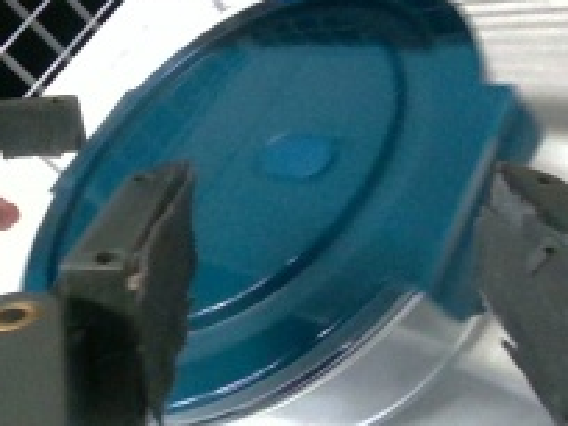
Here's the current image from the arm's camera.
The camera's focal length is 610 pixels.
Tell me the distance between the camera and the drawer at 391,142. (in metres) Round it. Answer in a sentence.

This photo doesn't show any drawer.

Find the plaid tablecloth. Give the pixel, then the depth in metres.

I can't answer that: there isn't a plaid tablecloth in the photo.

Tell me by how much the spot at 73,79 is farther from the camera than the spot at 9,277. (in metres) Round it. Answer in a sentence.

The range offset of the spot at 73,79 beyond the spot at 9,277 is 0.14 m.

